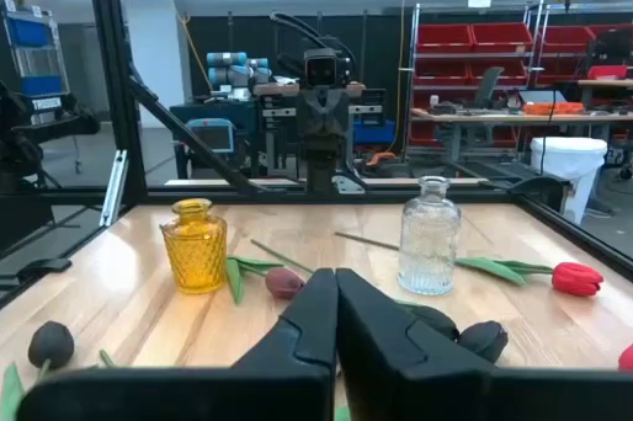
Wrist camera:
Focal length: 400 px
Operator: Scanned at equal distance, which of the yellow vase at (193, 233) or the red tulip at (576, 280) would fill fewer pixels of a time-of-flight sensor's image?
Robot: the red tulip
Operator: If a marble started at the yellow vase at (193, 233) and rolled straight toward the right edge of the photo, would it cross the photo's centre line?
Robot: yes
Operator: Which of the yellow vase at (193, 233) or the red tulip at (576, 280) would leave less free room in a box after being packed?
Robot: the yellow vase
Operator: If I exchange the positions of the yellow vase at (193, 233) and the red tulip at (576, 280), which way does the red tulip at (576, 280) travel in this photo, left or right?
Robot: left
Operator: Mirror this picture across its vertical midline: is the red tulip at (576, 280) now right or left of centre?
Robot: left
